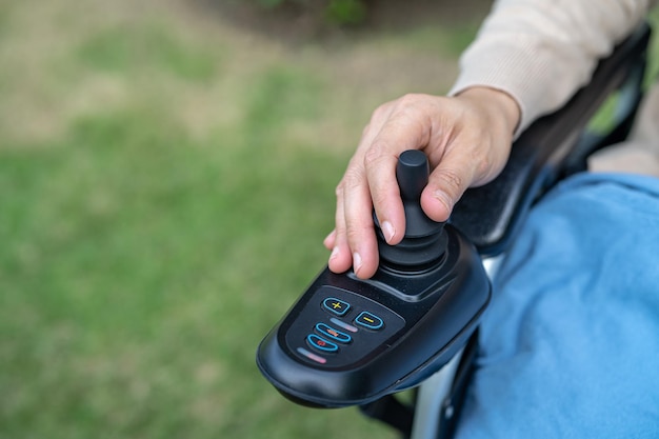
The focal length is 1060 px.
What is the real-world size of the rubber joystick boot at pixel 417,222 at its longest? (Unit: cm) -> It measures roughly 6.4 centimetres.
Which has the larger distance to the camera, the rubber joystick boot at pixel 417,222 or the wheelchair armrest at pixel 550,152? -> The wheelchair armrest.
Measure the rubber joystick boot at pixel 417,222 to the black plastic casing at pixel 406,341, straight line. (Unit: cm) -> Just about 6.4 centimetres.
